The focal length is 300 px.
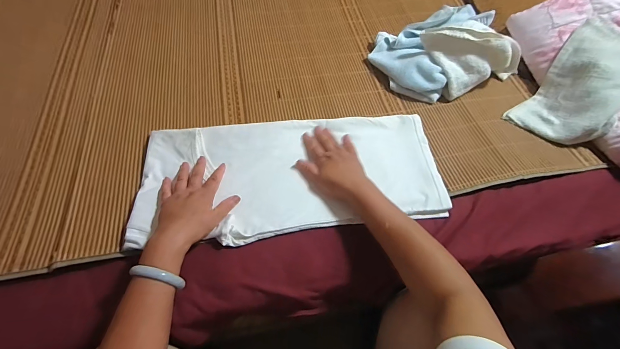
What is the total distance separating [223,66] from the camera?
70.8 cm

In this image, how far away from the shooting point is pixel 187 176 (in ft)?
1.744

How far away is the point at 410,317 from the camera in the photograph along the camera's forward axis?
0.447 meters

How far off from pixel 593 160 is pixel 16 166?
108.7 centimetres

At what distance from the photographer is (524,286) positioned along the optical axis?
47.1cm

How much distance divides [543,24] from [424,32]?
30.0cm

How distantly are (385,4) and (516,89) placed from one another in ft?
1.442

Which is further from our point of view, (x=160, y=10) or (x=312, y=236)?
(x=160, y=10)

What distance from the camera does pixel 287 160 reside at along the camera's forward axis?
0.582 m

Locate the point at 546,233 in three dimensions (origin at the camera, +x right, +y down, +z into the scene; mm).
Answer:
(425, 105, 538)

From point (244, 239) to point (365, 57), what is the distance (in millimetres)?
558

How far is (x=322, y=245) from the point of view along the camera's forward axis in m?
0.501

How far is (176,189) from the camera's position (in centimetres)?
50.9

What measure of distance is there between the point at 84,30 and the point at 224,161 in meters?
0.552

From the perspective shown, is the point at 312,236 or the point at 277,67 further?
the point at 277,67

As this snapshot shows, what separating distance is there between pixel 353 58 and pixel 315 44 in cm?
10.5

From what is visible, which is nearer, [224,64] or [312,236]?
[312,236]

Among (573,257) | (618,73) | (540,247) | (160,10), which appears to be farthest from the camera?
(160,10)

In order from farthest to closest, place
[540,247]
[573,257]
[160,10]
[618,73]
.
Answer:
[160,10] > [618,73] > [540,247] > [573,257]

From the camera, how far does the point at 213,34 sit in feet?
2.526

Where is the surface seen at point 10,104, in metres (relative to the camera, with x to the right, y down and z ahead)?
(-0.582, -0.135, 0.583)

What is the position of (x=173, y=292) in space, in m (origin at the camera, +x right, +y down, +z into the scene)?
(-0.187, 0.162, 0.410)

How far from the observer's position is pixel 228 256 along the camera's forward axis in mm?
478
